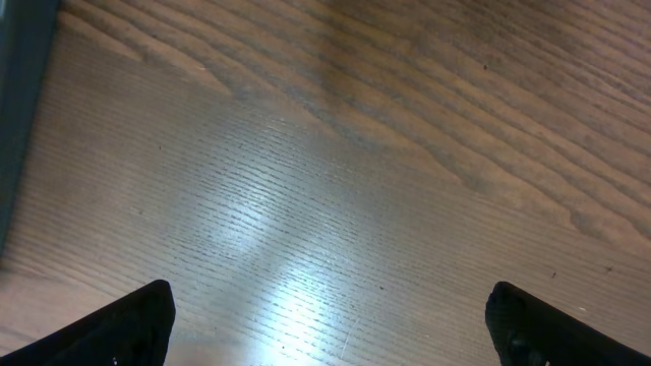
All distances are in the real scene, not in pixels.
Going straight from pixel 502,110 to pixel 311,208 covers 140 millimeters.
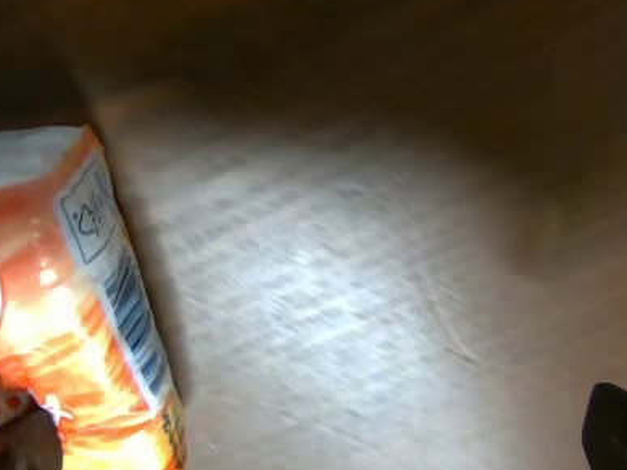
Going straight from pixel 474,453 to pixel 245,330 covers 75 millimeters.
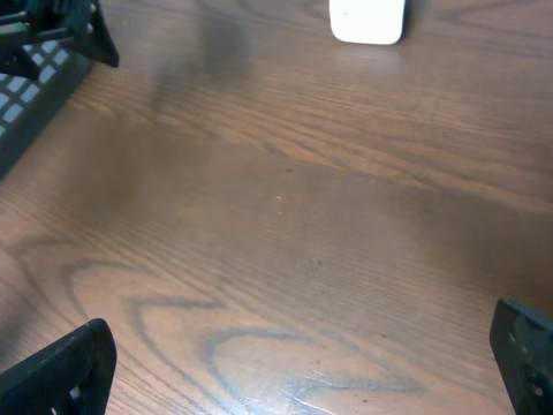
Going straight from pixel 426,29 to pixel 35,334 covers 590 millimeters.
